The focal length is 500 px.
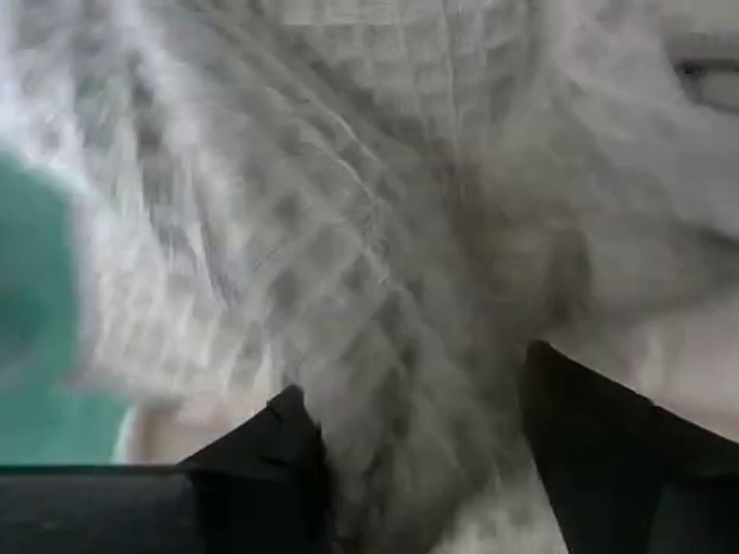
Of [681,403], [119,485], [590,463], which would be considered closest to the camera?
[119,485]

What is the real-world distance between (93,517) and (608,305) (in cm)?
11.9

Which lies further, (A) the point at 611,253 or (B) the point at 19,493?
(A) the point at 611,253

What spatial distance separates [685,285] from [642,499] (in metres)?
0.082

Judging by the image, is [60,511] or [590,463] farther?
[590,463]

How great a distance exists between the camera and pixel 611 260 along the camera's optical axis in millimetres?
123

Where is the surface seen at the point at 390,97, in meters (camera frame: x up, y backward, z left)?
(0.046, -0.129, -0.006)

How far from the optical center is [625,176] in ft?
0.408

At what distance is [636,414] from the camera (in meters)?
0.069

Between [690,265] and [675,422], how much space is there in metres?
0.071

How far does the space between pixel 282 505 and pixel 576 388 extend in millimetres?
51

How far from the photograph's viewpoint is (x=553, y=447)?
8.5cm

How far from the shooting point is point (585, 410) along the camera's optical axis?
73mm

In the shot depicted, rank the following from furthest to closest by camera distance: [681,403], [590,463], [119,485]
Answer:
1. [681,403]
2. [590,463]
3. [119,485]

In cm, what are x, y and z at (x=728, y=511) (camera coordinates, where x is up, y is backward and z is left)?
(-2.3, -4.6, -3.5)

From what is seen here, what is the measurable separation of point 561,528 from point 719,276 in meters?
0.081

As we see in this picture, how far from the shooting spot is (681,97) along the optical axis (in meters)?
0.122

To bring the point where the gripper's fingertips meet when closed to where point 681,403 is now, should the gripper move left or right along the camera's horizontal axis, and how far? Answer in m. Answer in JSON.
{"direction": "right", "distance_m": 0.063}

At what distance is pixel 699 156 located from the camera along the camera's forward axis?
4.76 inches

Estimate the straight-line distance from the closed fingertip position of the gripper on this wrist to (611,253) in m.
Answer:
0.055

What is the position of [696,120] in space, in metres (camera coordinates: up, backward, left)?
(0.039, -0.121, -0.082)

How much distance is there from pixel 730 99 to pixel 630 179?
0.105 ft

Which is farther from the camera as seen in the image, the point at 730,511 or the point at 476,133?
the point at 476,133

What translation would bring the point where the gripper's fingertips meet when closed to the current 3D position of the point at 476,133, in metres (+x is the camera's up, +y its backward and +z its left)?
(0.057, -0.020, -0.012)

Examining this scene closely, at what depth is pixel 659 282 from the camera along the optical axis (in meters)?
0.122

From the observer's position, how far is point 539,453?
0.092 meters
